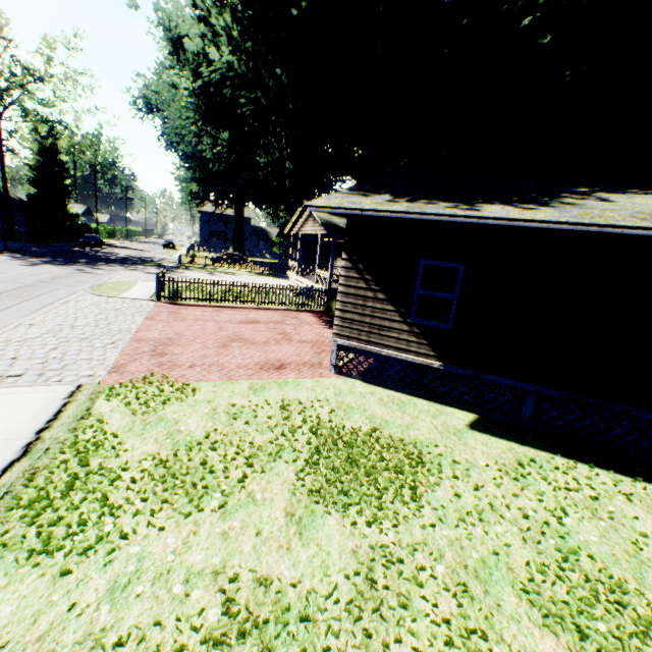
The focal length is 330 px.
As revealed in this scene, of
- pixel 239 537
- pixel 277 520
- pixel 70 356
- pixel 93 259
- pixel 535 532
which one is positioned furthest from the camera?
pixel 93 259

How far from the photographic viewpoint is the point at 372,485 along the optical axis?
510 cm

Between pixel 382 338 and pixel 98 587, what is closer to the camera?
pixel 98 587

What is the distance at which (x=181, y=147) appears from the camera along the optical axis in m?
17.7

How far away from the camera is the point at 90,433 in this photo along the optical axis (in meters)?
5.57

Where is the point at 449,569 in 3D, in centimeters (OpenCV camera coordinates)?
(148, 292, 390)

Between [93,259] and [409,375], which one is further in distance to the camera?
[93,259]

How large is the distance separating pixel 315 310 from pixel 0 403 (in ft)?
46.8

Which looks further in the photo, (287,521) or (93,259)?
(93,259)

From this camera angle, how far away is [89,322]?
37.4 ft

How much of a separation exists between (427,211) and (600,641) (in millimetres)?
6508

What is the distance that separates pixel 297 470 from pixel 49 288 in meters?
17.6

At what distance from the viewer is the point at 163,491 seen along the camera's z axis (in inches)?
178

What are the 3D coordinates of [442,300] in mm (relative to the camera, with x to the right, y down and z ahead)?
(6245, -1391, 17453)

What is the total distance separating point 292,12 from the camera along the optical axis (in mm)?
8172

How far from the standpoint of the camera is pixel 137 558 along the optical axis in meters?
3.57

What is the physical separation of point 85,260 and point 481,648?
35.9m

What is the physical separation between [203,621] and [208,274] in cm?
2938

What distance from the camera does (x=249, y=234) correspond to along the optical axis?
6938cm

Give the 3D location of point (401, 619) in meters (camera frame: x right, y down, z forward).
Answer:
(0.77, 2.97, 3.30)

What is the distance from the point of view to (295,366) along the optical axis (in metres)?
9.81

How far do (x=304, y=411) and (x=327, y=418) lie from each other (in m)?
0.54

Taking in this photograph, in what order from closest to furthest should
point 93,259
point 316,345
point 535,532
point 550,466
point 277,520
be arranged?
point 277,520 < point 535,532 < point 550,466 < point 316,345 < point 93,259
